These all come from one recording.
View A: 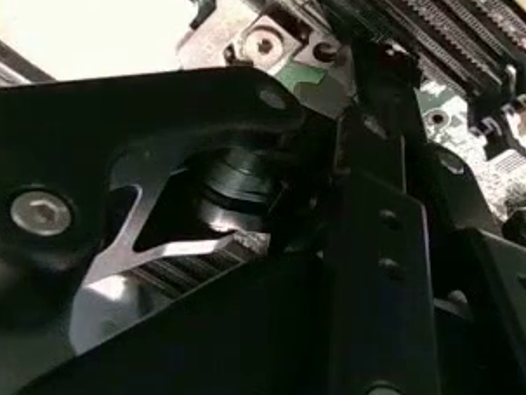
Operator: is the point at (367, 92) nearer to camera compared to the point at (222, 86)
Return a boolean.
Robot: false
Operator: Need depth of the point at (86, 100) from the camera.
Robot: about 0.092 m
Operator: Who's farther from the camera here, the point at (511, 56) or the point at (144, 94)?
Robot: the point at (511, 56)
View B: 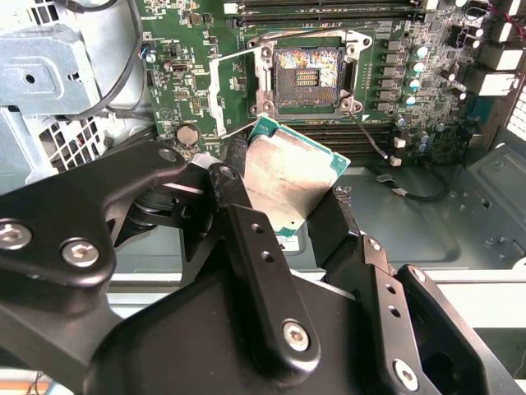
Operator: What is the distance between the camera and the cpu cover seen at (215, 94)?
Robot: about 0.296 m
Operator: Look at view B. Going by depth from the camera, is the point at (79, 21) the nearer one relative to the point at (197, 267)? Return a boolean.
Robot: false
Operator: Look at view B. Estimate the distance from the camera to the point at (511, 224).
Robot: about 0.229 m
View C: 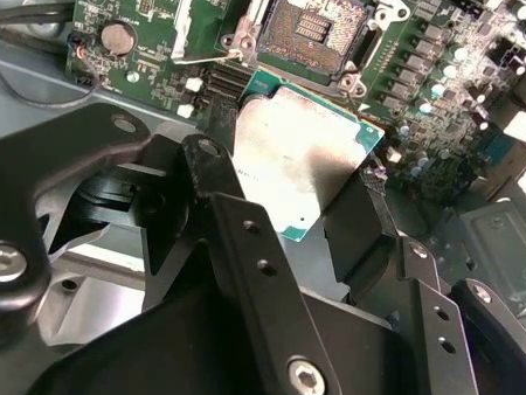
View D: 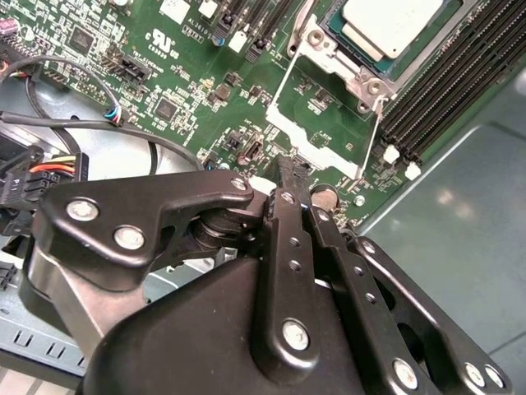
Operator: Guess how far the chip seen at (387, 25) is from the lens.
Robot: about 0.175 m
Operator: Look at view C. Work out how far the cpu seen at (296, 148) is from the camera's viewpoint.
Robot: about 0.144 m
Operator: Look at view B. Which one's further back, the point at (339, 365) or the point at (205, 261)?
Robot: the point at (205, 261)
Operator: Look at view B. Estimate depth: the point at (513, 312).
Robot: about 0.230 m
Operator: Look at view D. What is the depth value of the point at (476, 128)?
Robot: about 0.204 m
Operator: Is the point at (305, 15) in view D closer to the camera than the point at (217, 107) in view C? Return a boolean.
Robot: false
